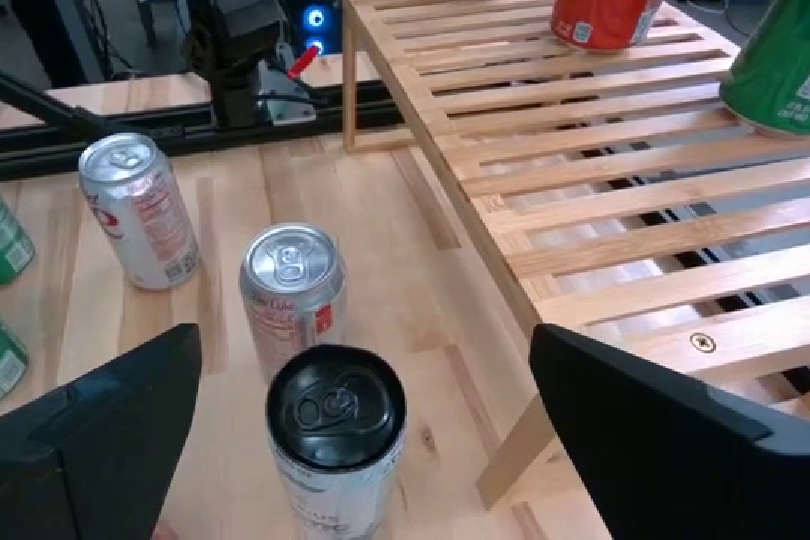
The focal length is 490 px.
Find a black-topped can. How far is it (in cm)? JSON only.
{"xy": [336, 428], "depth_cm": 18.4}
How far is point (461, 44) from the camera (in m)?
0.356
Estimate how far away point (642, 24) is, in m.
0.325
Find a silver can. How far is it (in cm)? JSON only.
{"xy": [293, 300], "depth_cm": 27.3}
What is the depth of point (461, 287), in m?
0.422
